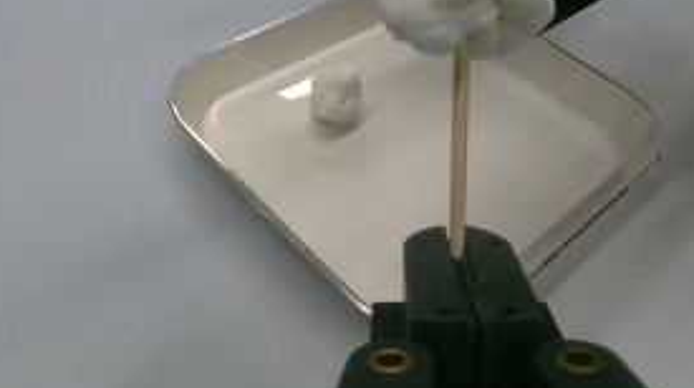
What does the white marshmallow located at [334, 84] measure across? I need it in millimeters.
Approximately 20 mm.

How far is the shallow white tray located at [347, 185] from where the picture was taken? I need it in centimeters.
Approximately 20.4 cm.

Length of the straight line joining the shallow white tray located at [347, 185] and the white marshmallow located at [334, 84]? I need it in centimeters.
Approximately 3.9 cm.

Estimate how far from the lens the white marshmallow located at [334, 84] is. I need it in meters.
Approximately 0.206 m.

